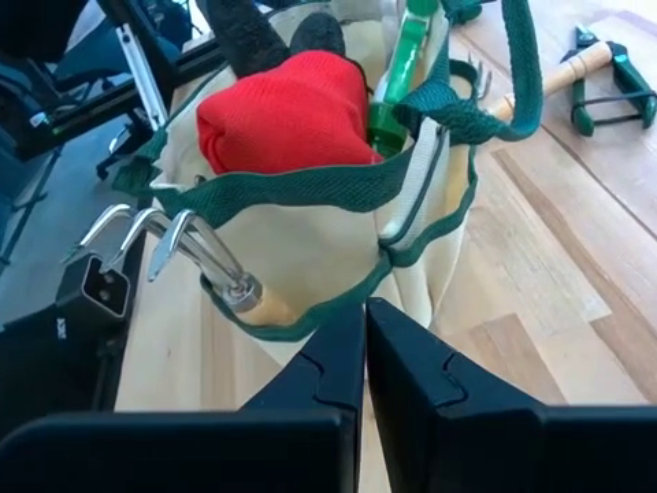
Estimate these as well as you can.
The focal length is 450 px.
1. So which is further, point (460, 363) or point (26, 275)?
The more distant is point (26, 275).
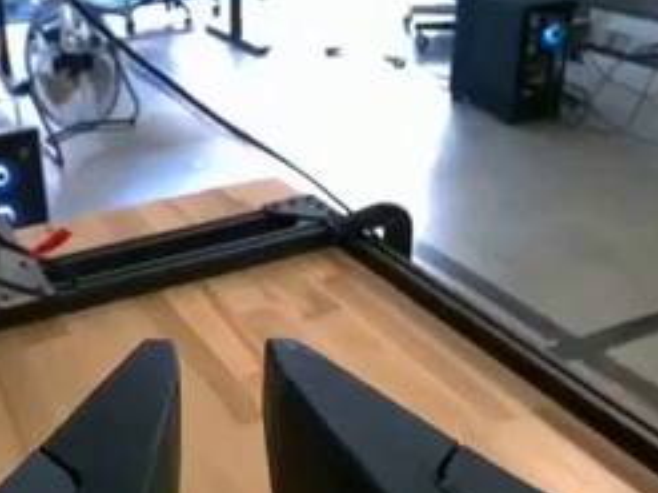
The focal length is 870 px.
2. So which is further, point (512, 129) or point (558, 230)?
The more distant is point (512, 129).
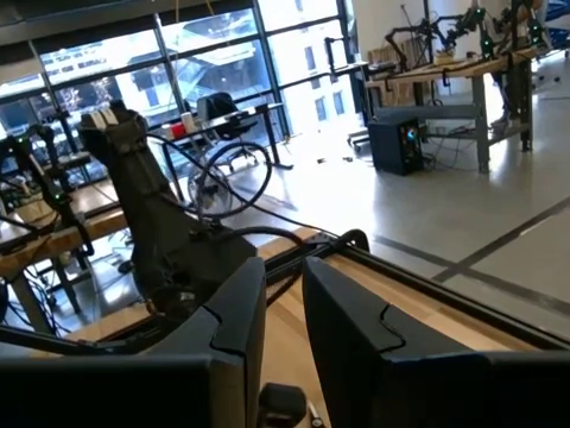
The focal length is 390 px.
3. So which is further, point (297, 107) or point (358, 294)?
The more distant is point (297, 107).
